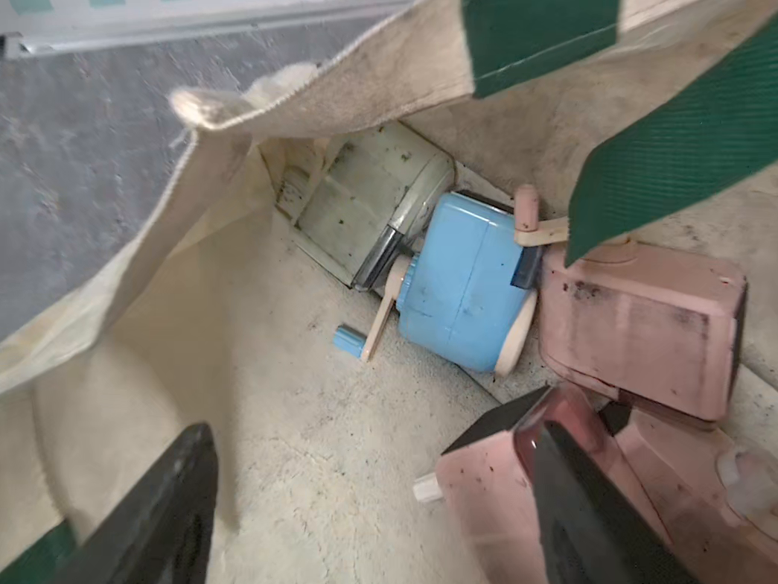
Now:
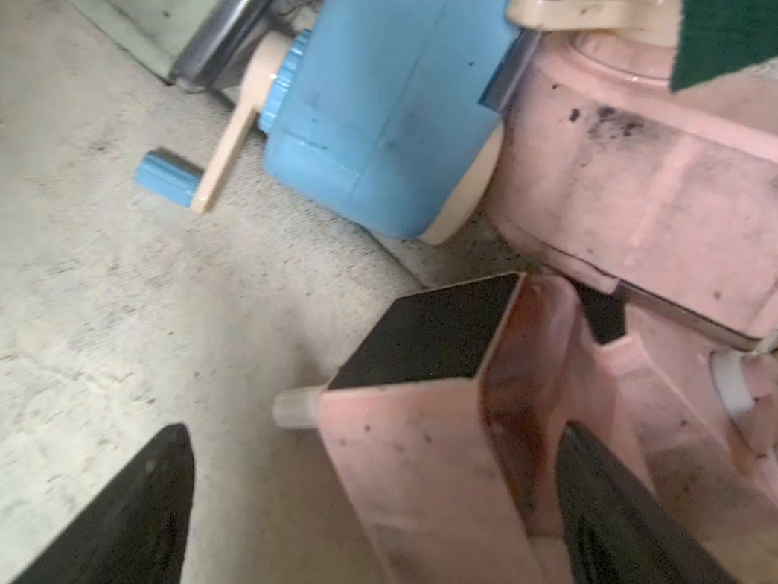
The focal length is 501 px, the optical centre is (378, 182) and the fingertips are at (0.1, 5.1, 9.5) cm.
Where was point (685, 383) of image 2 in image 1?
[678, 461]
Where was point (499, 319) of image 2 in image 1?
[533, 405]
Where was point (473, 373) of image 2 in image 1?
[511, 427]
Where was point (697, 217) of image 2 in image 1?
[645, 342]
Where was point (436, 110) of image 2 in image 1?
[488, 290]
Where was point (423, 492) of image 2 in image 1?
[496, 509]
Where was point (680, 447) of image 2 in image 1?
[686, 510]
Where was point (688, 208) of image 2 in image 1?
[638, 337]
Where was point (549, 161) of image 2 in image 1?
[560, 315]
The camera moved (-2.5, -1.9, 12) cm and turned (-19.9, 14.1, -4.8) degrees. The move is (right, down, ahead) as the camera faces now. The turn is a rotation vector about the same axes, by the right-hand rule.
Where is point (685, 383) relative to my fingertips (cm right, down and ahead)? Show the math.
In image 1: (678, 461)
Lens distortion: small
Without the rotation = (678, 461) rotated by (19.9, -14.1, 4.8) degrees = (493, 262)
Disparity in x = 493 - 685 = -192 px
Pixels from centre = 493 - 378 = 115 px
Depth = (focal length * move right - pixels from centre * move ahead) / disparity = (501 * (-2.5) - 115 * 12) / (-192) = (-1252.5 - 1380) / (-192) = -2632.5 / (-192) = 13.7 cm
Right of the camera: about 8.4 cm
Down from the camera: about 5.1 cm
From the fingertips = (right, down, depth) - fingertips = (8.4, 5.1, 13.7) - (0.1, 5.1, 9.5) = (8.3, 0.0, 4.2) cm
Would the fingertips close on that exact spot? no
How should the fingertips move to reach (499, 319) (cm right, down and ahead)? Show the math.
In image 1: (533, 405)
Lens distortion: small
Without the rotation = (533, 405) rotated by (19.9, -14.1, 4.8) degrees = (387, 218)
Disparity in x = 387 - 499 = -112 px
Pixels from centre = 387 - 378 = 9 px
Depth = (focal length * move right - pixels from centre * move ahead) / disparity = (501 * (-2.5) - 9 * 12) / (-112) = (-1252.5 - 108) / (-112) = -1360.5 / (-112) = 12.1 cm
Right of the camera: about 2.9 cm
Down from the camera: about 3.1 cm
From the fingertips = (right, down, depth) - fingertips = (2.9, 3.1, 12.1) - (0.1, 5.1, 9.5) = (2.8, -2.0, 2.6) cm
Would the fingertips close on that exact spot? no
